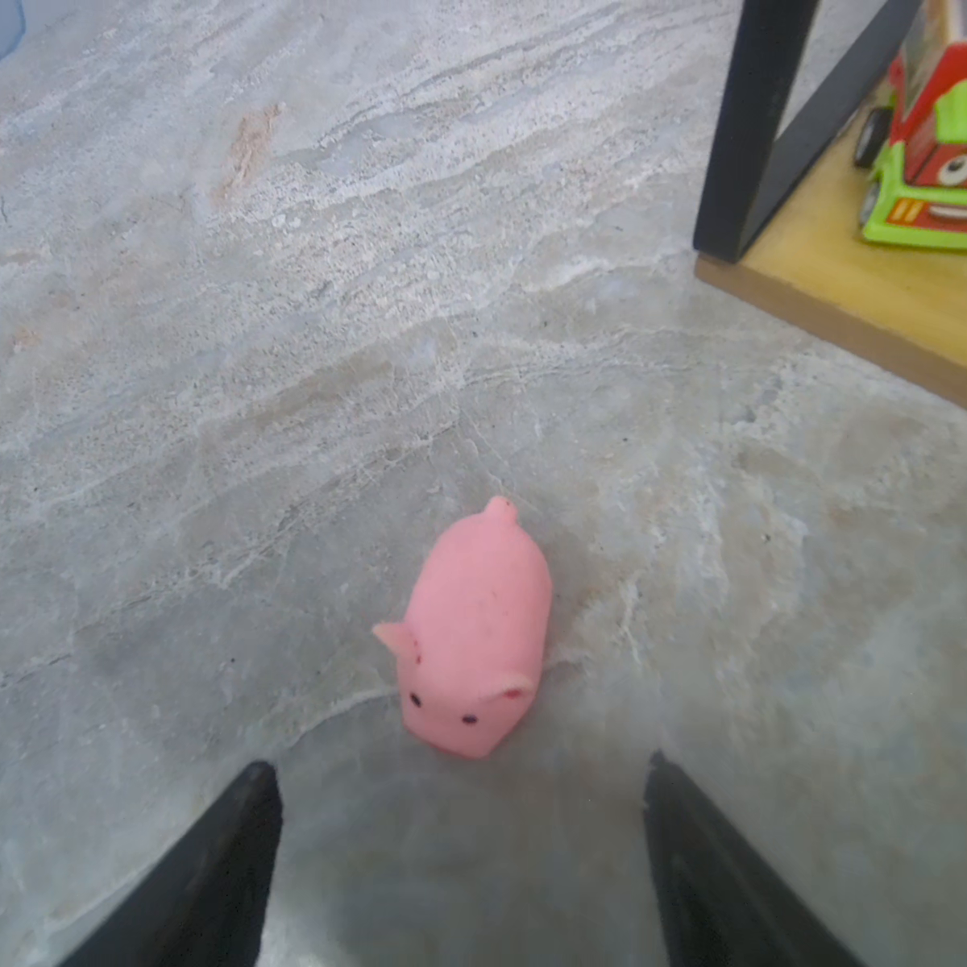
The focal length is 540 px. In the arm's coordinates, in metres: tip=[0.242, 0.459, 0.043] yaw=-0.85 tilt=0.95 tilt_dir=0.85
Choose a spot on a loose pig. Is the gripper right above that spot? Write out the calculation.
Loose pig: pixel (475, 637)
Going straight down, the gripper lands at: (478, 789)
Gap right in the image: about 0.004 m
Gap up in the image: about 0.024 m
Image right, in the arm's axes = (cos(yaw), sin(yaw)) = (cos(-0.85), sin(-0.85)) = (0.660, -0.751)
Image up, in the arm's axes = (-sin(yaw), cos(yaw)) = (0.751, 0.660)
Move = gap right * image right + gap up * image up = 0.004 * (0.660, -0.751) + 0.024 * (0.751, 0.660) = (0.021, 0.013) m
New position = tip + move = (0.242, 0.459) + (0.021, 0.013) = (0.263, 0.472) m
Distance to move = sqrt(0.021^2 + 0.013^2) = 0.025 m
Lined up (within 0.02 m)? 0.025 >= 0.02, so no
